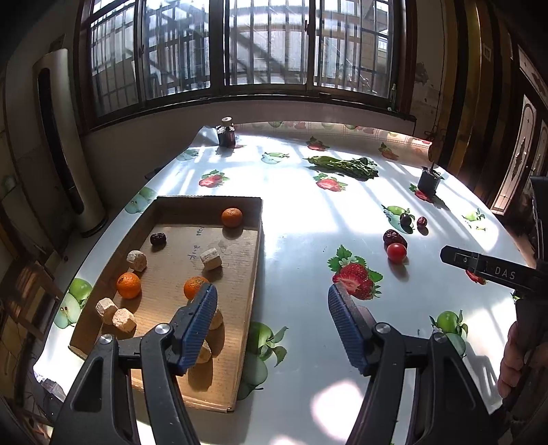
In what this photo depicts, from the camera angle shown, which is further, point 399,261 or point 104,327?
point 399,261

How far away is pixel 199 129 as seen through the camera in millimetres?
1252

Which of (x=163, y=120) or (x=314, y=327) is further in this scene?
(x=163, y=120)

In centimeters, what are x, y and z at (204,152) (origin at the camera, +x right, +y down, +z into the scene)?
(-21.8, -25.0, 61.7)

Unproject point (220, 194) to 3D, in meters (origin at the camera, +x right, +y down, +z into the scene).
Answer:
(-0.108, -0.074, 0.418)

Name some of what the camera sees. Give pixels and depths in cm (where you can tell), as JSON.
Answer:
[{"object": "shallow cardboard tray", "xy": [255, 240]}, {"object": "dark date", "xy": [158, 239], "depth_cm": 29.3}]

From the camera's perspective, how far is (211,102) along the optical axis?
44.69 inches

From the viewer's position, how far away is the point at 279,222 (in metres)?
0.351

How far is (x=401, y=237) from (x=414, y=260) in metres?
0.045

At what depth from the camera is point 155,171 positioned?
3.779 ft

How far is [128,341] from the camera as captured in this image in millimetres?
64

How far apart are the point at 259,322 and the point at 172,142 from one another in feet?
4.898

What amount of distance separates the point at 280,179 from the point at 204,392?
1.396ft

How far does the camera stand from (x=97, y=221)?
1.415m

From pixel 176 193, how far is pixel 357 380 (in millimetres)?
463

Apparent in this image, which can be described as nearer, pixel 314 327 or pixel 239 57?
pixel 314 327

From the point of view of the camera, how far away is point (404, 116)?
108.5 centimetres

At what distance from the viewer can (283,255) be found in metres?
0.295
